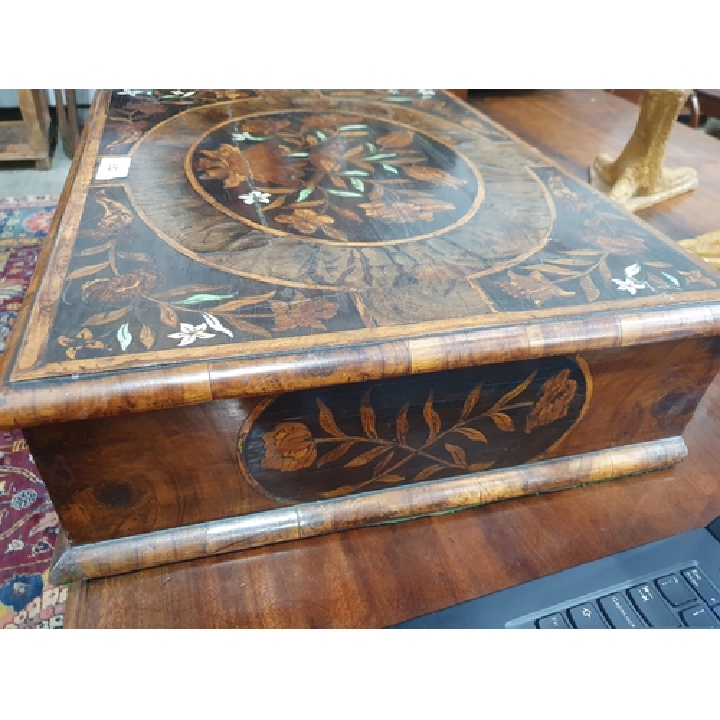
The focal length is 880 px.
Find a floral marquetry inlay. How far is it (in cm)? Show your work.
Position in the image: (409, 429)
Edges: (239, 458), (588, 395)
Size in the image = sqrt((588 - 239)^2 + (458 - 395)^2) = 355 px
Physical size ≈ 20.9 cm
Distance = focal length * physical size / size in the image = 880 * 20.9 / 355 = 51.8 cm
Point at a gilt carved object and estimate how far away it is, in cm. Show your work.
Position in the image: (645, 157)
Edges: (625, 206), (674, 90)
Size in the image = sqrt((674 - 625)^2 + (206 - 90)^2) = 126 px
Physical size ≈ 11.9 cm
Distance = focal length * physical size / size in the image = 880 * 11.9 / 126 = 83.1 cm
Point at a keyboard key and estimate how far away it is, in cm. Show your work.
Position in the image: (653, 606)
Edges: (634, 588), (673, 627)
Size in the image = sqrt((673 - 634)^2 + (627 - 588)^2) = 55 px
Physical size ≈ 2.7 cm
Distance = focal length * physical size / size in the image = 880 * 2.7 / 55 = 43.2 cm
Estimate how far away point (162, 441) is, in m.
0.47
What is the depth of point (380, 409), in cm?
50.6
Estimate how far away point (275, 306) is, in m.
0.51
